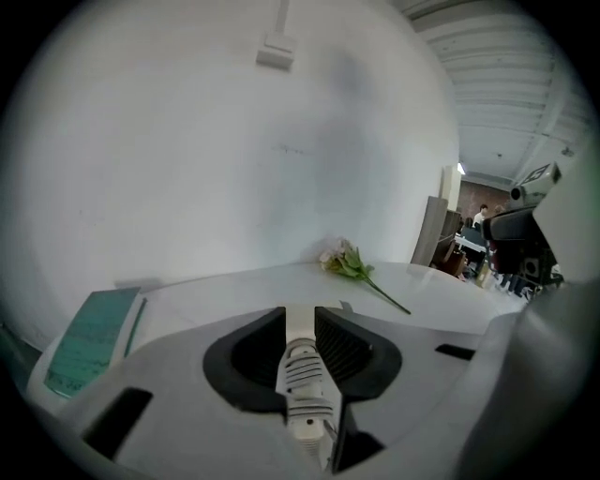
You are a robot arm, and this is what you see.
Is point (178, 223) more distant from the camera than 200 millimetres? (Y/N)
Y
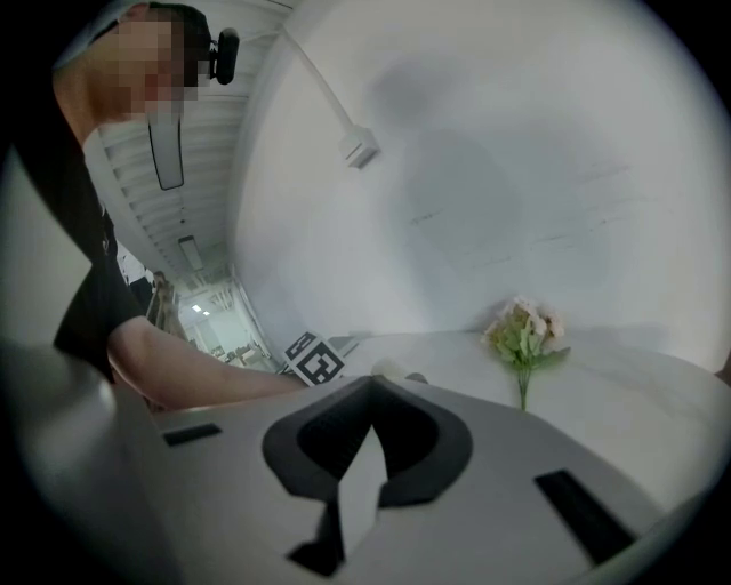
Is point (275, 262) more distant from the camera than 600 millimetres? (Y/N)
Y
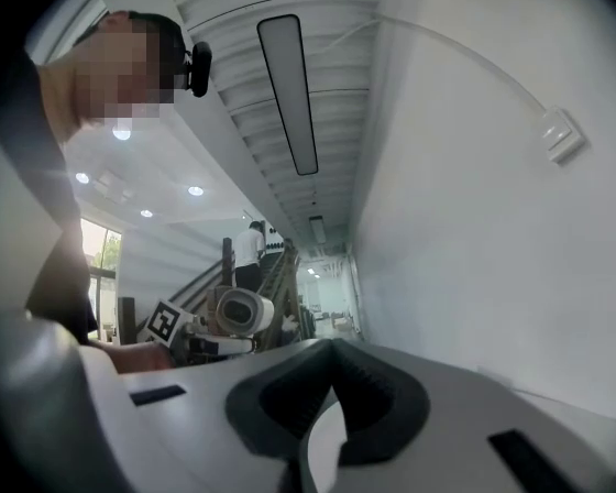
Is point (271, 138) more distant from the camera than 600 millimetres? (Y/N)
Y
